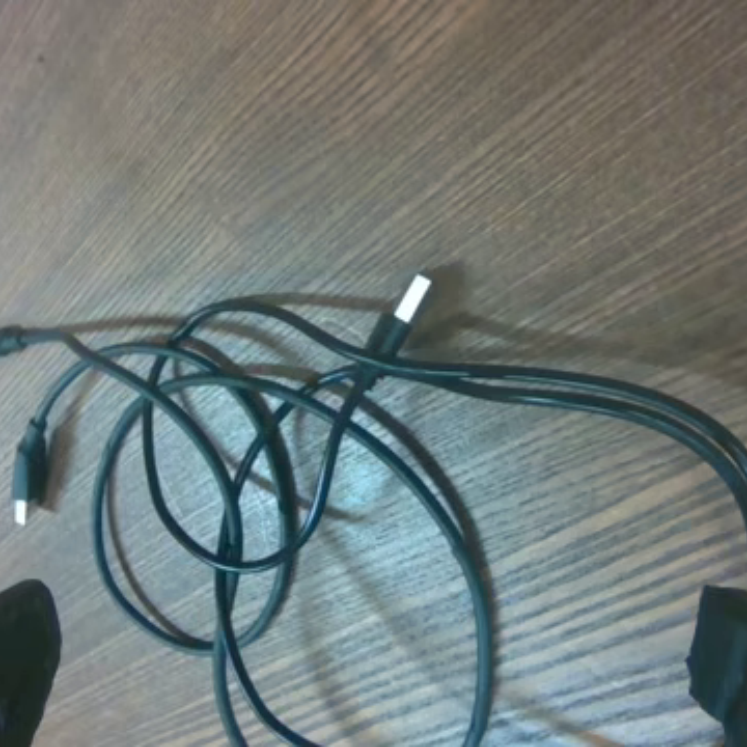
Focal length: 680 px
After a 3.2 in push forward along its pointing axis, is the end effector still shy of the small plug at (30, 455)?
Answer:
Yes.
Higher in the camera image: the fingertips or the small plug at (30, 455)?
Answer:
In the camera image, the small plug at (30, 455) appears higher than the fingertips.
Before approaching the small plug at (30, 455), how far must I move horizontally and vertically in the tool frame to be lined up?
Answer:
Move the gripper 147 mm left and 74 mm down.
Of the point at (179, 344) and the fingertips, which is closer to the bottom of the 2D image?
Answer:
The fingertips are closer to the bottom edge than the point at (179, 344).
